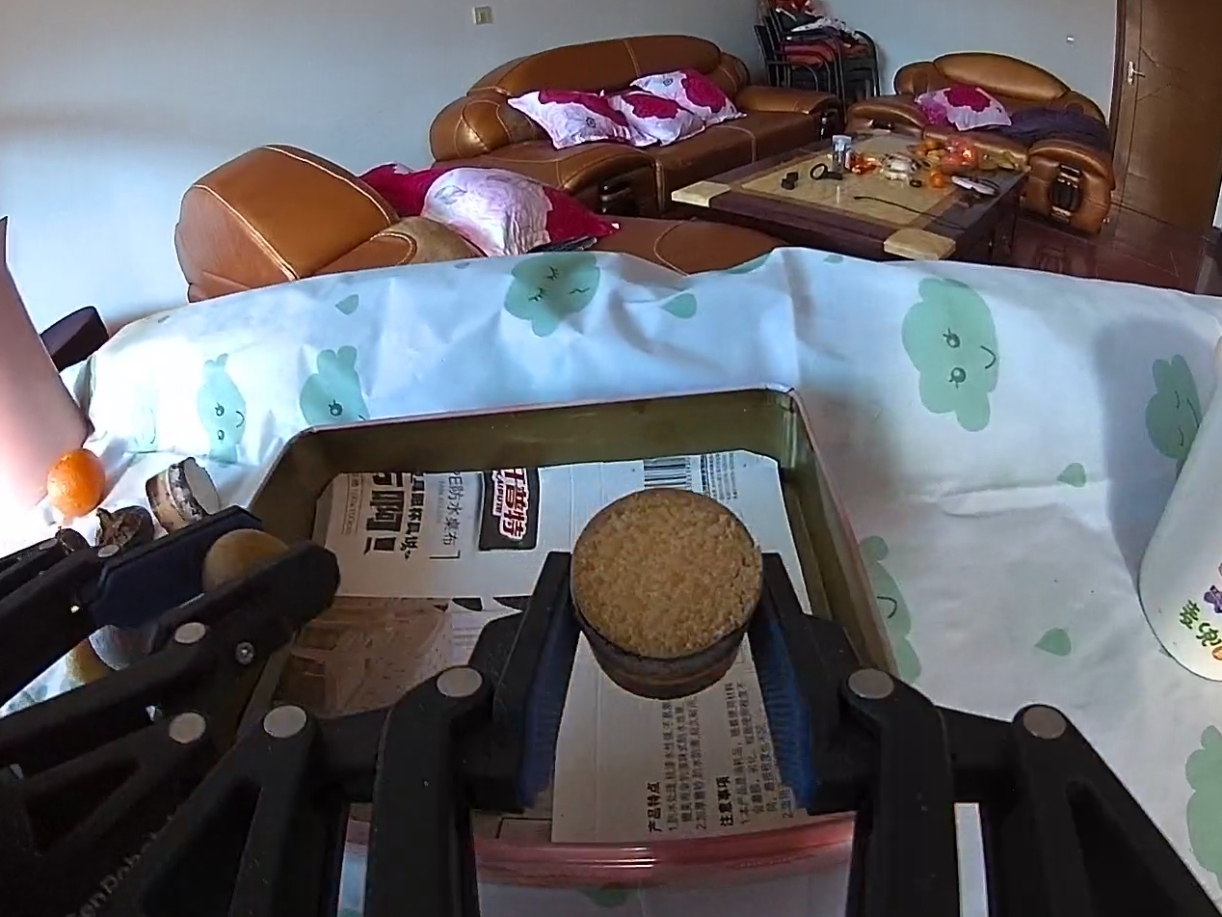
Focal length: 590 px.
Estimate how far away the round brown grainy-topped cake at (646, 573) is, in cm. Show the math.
Real span ≈ 3.3 cm
Edges: (571, 573), (760, 573)
Apparent span = 760 − 571 = 189 px
Distance from the camera = focal length × real span ÷ apparent span = 590 × 3.3 ÷ 189 = 10.3 cm
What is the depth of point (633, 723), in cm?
15.6
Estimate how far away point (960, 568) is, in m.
0.188
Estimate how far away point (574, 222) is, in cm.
141.6
